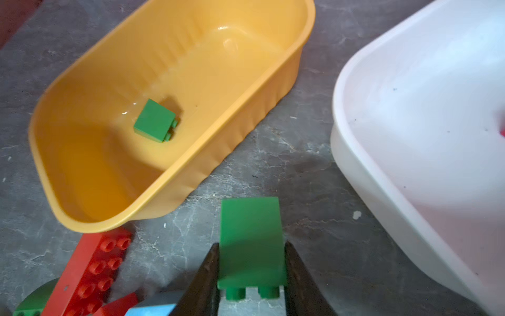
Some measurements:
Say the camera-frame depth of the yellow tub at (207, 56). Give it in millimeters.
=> The yellow tub at (207, 56) sits about 228 millimeters away.
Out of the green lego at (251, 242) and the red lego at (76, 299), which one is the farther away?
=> It would be the red lego.
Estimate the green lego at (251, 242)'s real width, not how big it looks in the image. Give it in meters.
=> I'd say 0.031 meters.
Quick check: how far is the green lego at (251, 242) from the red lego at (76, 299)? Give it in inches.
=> Best guess: 6.3 inches.
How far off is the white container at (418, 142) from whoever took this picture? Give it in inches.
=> It's about 5.8 inches away.
